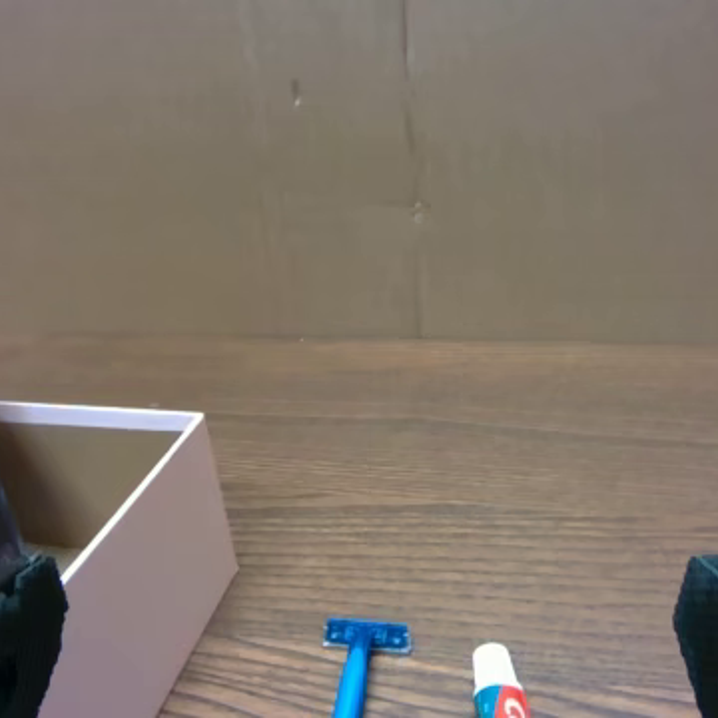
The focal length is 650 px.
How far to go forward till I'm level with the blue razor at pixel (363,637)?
roughly 153 millimetres
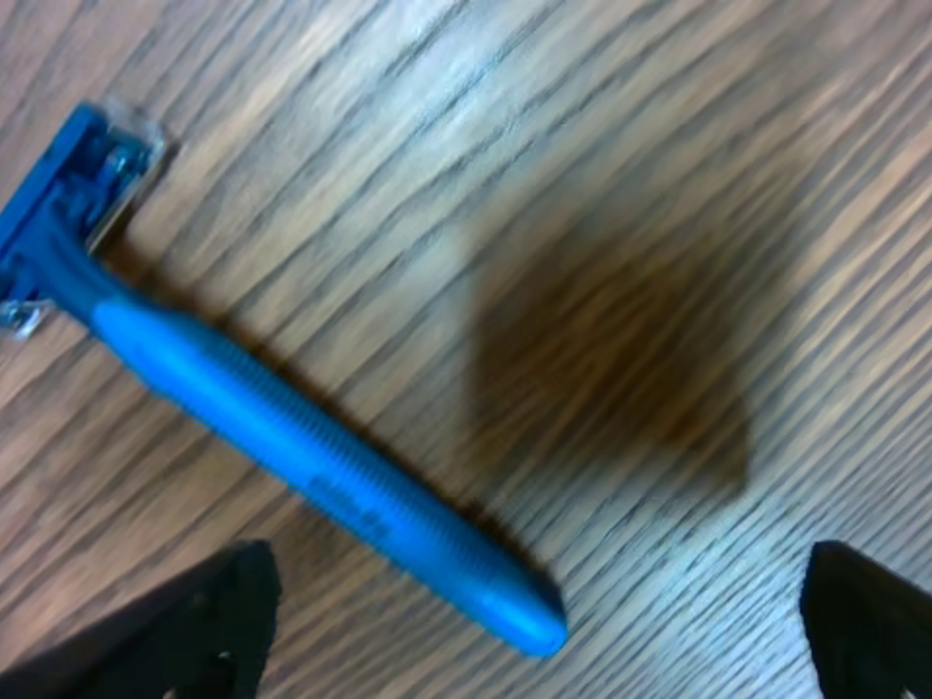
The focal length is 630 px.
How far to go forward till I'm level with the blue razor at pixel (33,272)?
roughly 20 millimetres
